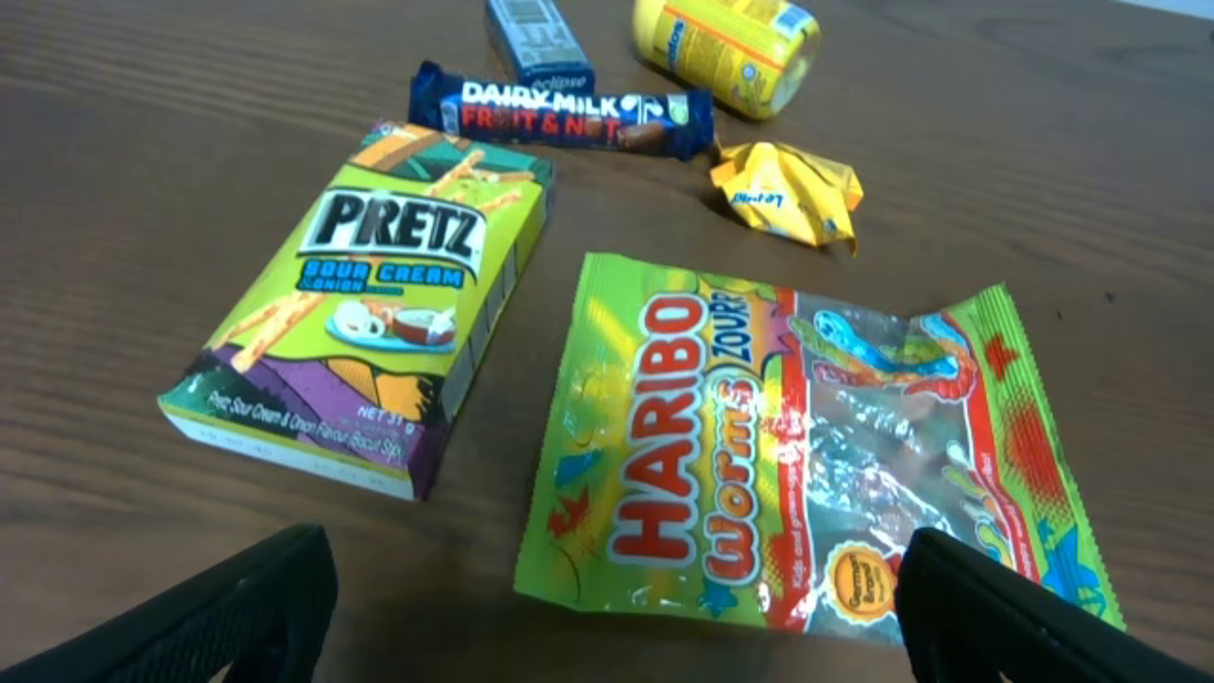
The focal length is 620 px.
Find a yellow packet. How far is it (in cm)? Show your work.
Location: (793, 192)
Endpoints: (712, 170), (850, 210)
Apparent size = √((850 − 712)² + (210 − 170)²) = 144 px
Physical size ≈ 6.4 cm
Distance from the camera = focal length × physical size / apparent size = 620 × 6.4 / 144 = 27.6 cm
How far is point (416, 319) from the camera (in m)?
0.202
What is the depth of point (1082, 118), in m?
0.402
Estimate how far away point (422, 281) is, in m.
0.210
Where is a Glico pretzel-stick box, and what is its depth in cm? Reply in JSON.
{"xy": [323, 387], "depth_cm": 18.5}
